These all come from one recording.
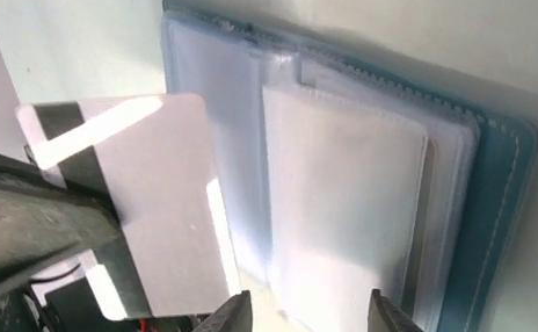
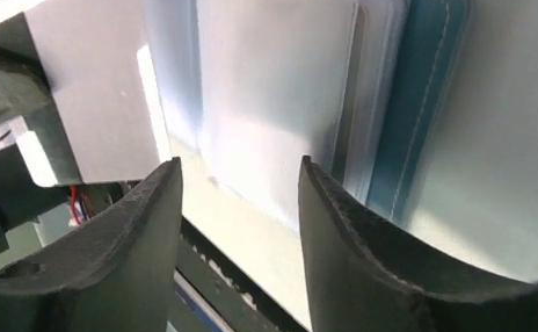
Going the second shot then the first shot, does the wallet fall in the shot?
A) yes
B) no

A

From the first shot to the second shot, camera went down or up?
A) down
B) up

A

